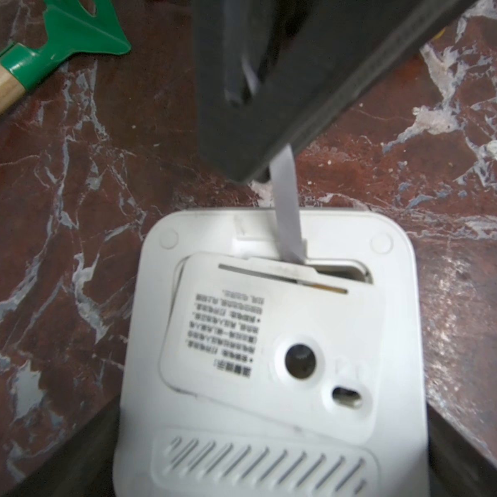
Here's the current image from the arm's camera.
1. To line the gripper up with the skewed cover plate at pixel (319, 326) along the image's horizontal axis, should it move left or right?
right
2. is the alarm close enough for the fingertips if they can only reach 20 millimeters? Yes or no?
no
